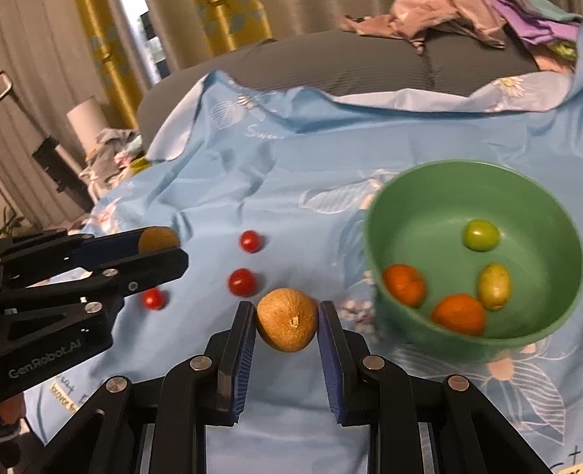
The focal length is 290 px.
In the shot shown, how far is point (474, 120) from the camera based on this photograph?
0.450m

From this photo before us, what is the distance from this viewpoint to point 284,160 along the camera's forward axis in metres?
0.503

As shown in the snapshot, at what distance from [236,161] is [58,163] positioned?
117.9 cm

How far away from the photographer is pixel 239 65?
22.51 inches

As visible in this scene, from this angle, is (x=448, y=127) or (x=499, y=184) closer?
(x=499, y=184)

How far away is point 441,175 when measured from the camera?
0.268 metres

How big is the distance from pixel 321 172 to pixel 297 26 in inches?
29.24

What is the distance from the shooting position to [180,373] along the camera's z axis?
0.072m

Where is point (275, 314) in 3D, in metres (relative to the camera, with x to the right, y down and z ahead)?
(-0.006, 0.030, 0.109)

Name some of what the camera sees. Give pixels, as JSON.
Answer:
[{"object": "green bowl", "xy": [524, 338]}]

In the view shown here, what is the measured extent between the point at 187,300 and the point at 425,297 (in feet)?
0.868

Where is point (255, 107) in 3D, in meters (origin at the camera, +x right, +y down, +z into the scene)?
(-0.081, -0.290, 0.590)

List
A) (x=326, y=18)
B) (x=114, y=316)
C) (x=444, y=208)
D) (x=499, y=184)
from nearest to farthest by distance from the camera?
(x=114, y=316), (x=499, y=184), (x=444, y=208), (x=326, y=18)

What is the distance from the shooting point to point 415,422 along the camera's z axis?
5.4 centimetres

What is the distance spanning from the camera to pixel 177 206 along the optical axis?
0.474m

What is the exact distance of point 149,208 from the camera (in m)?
0.480

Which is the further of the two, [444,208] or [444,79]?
[444,79]

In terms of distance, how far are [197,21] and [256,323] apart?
1181mm
